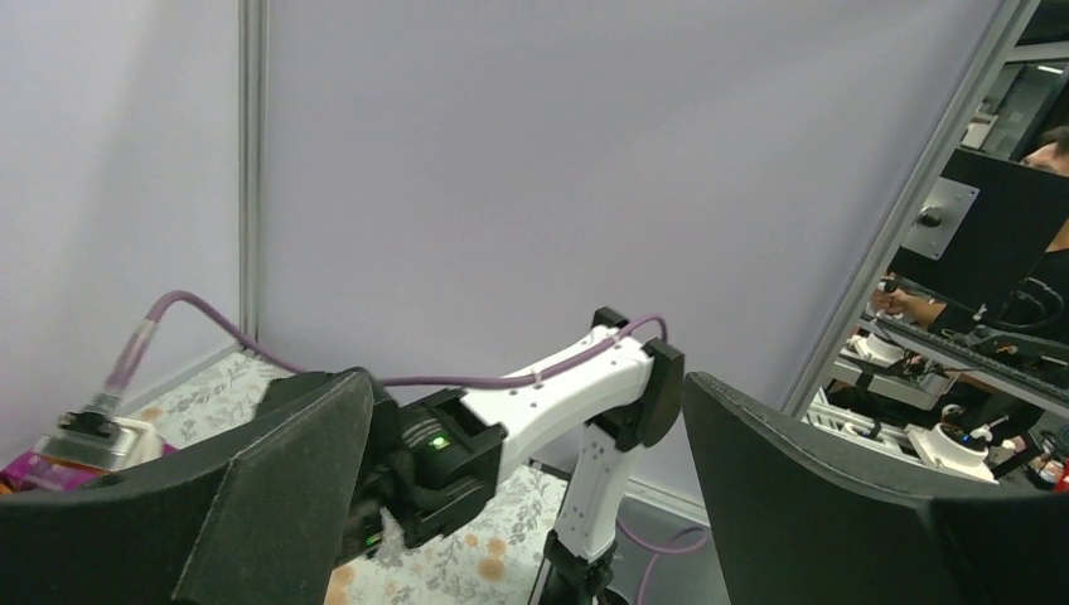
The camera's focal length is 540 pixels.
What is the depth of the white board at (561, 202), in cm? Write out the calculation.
Real size ≈ 104.0 cm
Edges: (262, 202), (891, 202)
Size in the image = 891 - 262 = 629 px
Distance from the camera = focal length · real size / size in the image = 540 · 104.0 / 629 = 89.3 cm
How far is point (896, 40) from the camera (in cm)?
67.1
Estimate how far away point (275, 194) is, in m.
0.998
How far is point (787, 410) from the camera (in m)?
0.879
